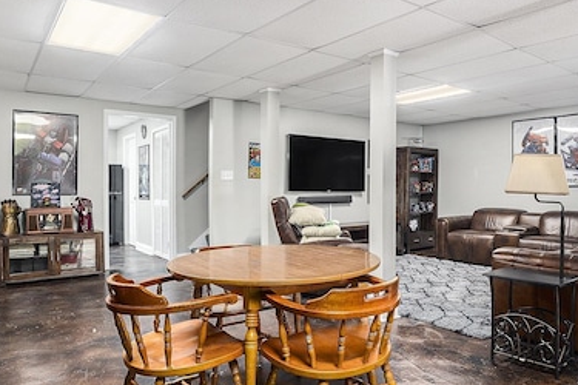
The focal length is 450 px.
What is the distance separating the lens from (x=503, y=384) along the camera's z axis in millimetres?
2593

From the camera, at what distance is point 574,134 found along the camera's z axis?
637 cm

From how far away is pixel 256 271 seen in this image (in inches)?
91.4

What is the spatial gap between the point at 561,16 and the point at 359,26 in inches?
59.1

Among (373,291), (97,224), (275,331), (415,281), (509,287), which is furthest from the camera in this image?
(97,224)

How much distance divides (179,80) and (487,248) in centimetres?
491

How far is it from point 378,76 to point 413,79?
47.6 inches

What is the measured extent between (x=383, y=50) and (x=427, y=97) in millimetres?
2418

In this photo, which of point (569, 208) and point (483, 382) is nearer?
point (483, 382)

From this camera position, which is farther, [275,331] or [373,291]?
[275,331]

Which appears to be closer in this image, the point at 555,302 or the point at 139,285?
the point at 139,285

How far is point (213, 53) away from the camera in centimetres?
446

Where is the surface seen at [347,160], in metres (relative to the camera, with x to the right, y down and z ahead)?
(1.06, -0.55, 7.86)

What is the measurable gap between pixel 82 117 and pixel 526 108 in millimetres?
6560

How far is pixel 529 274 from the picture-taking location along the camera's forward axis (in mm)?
2868

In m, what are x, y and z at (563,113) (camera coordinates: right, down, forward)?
(4.30, -1.25, 6.51)

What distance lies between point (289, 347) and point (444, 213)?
7032 mm

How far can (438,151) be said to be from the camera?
851cm

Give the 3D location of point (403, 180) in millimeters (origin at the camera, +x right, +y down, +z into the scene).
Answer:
(2074, -208, 7916)

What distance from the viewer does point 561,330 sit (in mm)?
2889

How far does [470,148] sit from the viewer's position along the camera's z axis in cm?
793

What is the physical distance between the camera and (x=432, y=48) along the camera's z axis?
3.98m

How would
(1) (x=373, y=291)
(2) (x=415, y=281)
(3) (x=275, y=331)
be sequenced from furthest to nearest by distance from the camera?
1. (2) (x=415, y=281)
2. (3) (x=275, y=331)
3. (1) (x=373, y=291)
